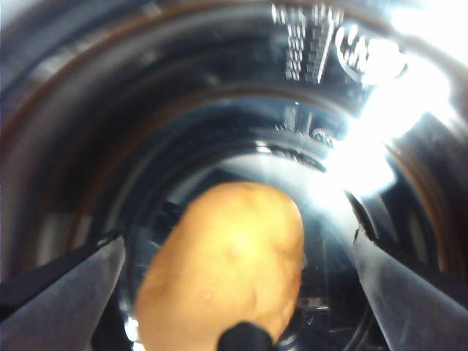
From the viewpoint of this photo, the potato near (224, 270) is one hundred nine millimetres away.
